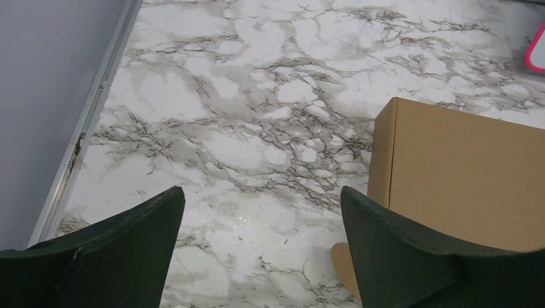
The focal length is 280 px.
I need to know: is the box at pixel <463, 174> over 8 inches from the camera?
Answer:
Yes.
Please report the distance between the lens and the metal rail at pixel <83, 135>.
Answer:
14.9 inches.
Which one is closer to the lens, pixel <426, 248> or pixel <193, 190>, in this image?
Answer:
Pixel <426, 248>.
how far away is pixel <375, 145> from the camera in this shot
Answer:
14.7 inches.
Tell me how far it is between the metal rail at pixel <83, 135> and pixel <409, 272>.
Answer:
17.0 inches.
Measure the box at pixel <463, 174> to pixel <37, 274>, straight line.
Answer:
14.4 inches.
